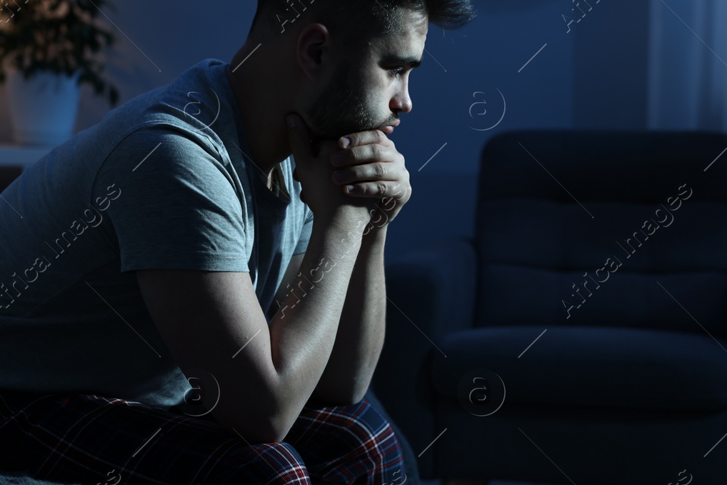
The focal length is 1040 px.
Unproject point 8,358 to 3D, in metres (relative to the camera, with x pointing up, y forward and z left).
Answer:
(-0.12, 1.06, 0.37)

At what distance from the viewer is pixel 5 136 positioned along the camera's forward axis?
9.90ft

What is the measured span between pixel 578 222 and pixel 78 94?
4.42 feet

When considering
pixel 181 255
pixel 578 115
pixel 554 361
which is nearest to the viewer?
pixel 181 255

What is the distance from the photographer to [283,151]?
3.90 feet

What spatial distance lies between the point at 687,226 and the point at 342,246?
1507 millimetres

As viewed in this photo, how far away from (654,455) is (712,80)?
1.10 m

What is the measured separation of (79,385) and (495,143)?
5.39 feet

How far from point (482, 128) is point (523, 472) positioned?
1.21 m

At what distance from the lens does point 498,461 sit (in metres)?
1.94

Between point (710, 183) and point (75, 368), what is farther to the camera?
point (710, 183)

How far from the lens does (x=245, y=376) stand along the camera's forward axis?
954mm

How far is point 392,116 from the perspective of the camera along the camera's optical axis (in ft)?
3.96

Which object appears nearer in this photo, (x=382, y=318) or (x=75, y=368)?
(x=75, y=368)

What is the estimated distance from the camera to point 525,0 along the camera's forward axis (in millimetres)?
2811

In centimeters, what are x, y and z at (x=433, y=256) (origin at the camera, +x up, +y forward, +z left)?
(-3, 212, -14)

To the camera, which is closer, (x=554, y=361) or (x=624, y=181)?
(x=554, y=361)

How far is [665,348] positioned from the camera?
1.90 metres

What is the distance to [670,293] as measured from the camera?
7.58 ft

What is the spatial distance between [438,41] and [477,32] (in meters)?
0.12

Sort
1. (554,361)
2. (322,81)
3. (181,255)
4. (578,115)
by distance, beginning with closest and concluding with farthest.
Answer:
(181,255), (322,81), (554,361), (578,115)

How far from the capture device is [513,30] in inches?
111

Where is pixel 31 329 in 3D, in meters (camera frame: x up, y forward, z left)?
(-0.09, 1.06, 0.34)
